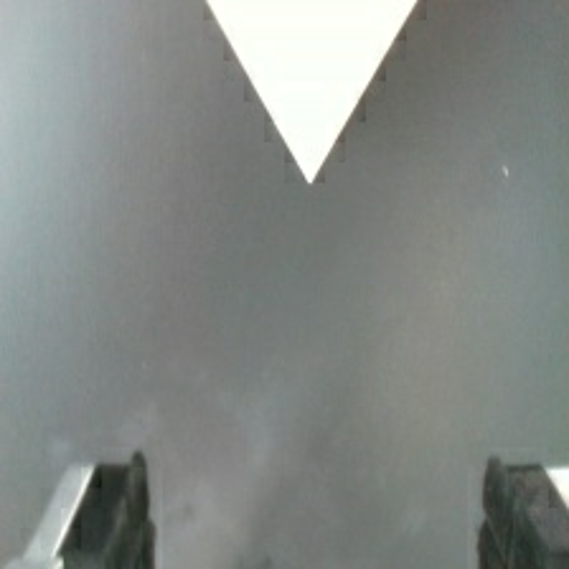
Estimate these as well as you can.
### Could you estimate how far pixel <39, 260> is from the camera (centimetres)?
Roughly 14.7 cm.

### In the actual world, pixel <62, 181> is how far from pixel <120, 260> (centimetres)?
Roughly 2.4 cm.

### Let me know the depth of pixel <168, 326>. Give it in centimetres.
Roughly 15.7 cm.

### What is the distance between the camera and pixel <544, 199> (centimetres)?
Roughly 16.3 cm.

